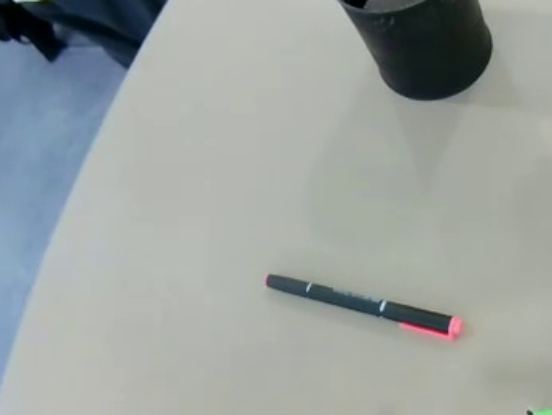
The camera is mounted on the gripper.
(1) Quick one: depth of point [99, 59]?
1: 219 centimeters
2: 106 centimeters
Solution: 1
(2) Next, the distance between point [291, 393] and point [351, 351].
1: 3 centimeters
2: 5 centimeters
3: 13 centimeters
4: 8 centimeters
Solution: 2
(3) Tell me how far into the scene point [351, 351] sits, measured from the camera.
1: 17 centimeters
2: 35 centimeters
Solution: 2
